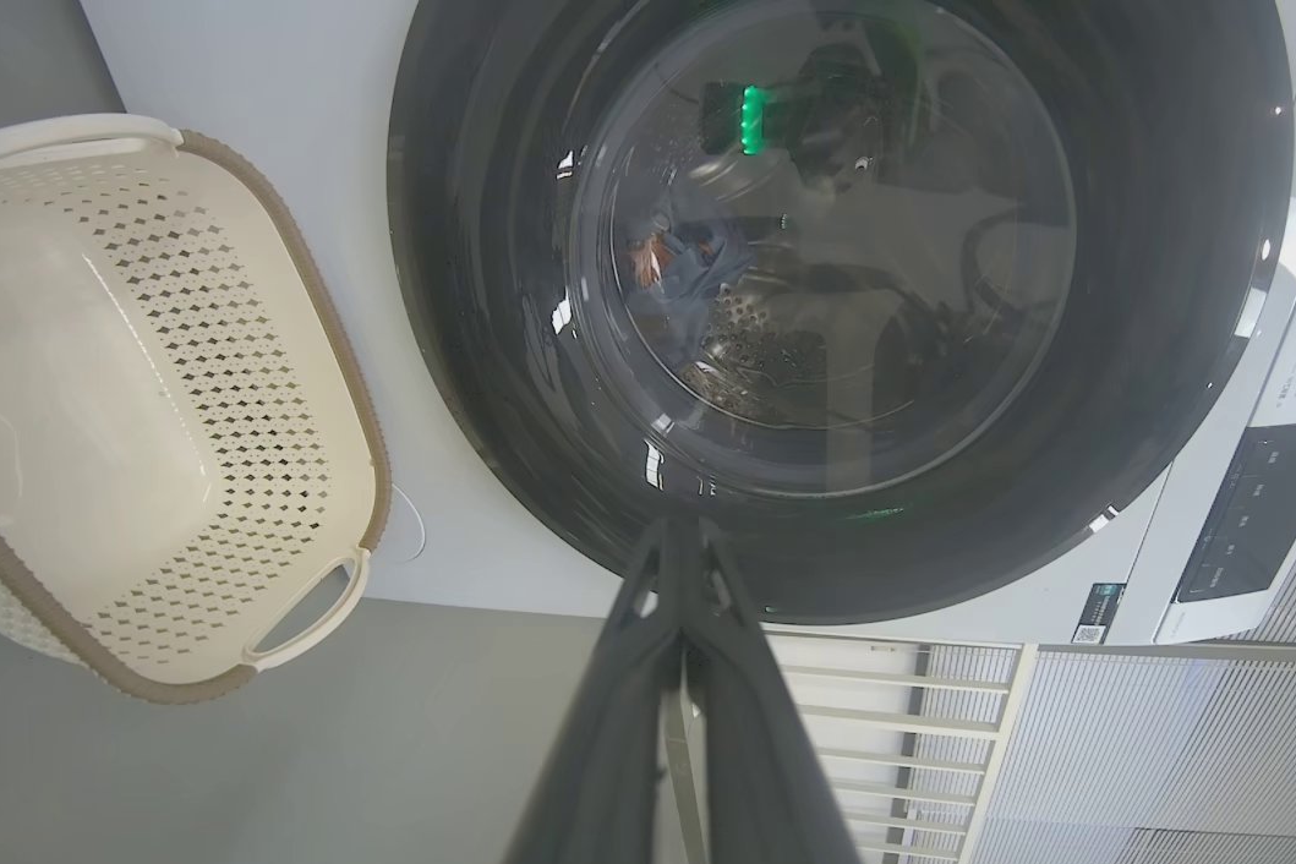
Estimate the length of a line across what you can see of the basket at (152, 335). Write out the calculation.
Actual span ≈ 28.5 cm
Endpoints: (152, 120), (152, 699)
Span in pixels = 699 − 120 = 579 px
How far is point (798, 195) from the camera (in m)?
0.333
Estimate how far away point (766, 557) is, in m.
0.392
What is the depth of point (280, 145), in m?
0.348
